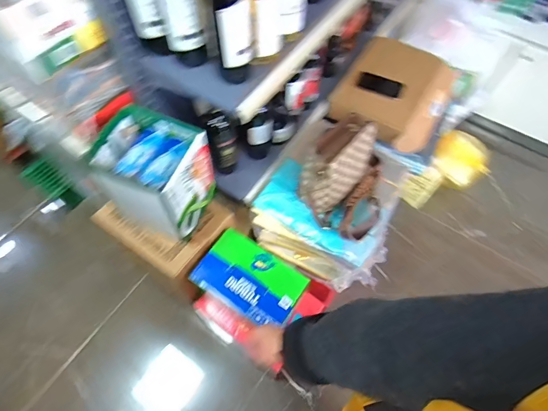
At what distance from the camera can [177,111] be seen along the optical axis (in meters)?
0.977

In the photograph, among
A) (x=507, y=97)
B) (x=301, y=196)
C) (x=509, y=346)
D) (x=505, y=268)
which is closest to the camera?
(x=509, y=346)

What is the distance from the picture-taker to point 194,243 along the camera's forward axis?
0.935m

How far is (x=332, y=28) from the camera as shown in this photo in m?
0.993

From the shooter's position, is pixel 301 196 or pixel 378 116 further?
pixel 378 116

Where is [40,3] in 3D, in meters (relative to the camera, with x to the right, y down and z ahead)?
(-0.399, -0.346, 0.617)

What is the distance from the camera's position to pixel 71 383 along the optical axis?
1201 mm

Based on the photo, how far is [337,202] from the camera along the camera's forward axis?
94.9 cm

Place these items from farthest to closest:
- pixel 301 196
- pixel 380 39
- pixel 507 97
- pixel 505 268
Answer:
pixel 505 268
pixel 507 97
pixel 380 39
pixel 301 196

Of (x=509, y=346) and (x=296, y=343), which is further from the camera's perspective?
(x=296, y=343)

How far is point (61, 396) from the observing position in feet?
3.881

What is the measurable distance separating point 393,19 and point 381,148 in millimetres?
733

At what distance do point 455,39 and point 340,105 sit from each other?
67.6cm

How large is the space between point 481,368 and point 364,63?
1.227 meters

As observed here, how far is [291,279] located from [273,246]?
153mm

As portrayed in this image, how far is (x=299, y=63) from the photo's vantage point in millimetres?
909

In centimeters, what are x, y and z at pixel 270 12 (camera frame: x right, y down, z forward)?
(-0.6, -35.9, 67.1)

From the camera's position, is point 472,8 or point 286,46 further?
point 472,8

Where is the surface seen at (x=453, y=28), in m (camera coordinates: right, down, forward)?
(0.697, -0.690, 1.402)

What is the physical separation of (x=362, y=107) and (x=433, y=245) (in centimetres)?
150.4

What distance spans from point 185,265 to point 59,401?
0.728 m

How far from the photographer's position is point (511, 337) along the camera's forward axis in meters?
0.241

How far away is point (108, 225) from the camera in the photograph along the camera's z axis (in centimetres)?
96.2
